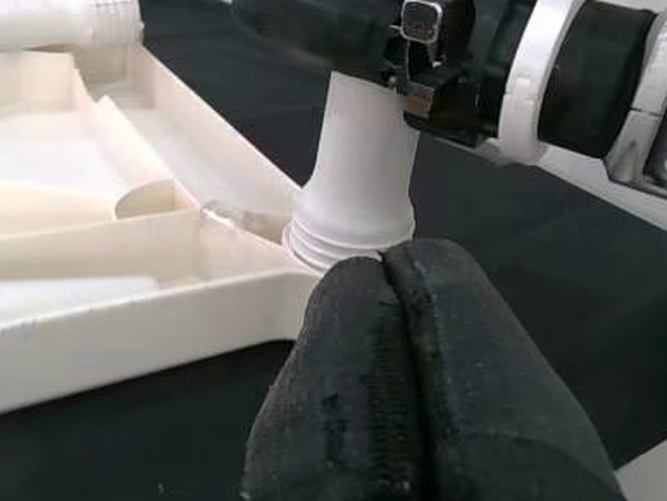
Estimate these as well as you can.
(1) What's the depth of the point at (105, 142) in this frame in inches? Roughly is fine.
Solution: 16 inches
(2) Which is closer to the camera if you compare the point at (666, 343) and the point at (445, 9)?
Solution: the point at (445, 9)
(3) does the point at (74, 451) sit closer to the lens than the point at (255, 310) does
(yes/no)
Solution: yes
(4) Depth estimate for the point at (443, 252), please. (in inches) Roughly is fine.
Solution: 3 inches
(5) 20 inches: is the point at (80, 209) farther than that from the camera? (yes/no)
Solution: no
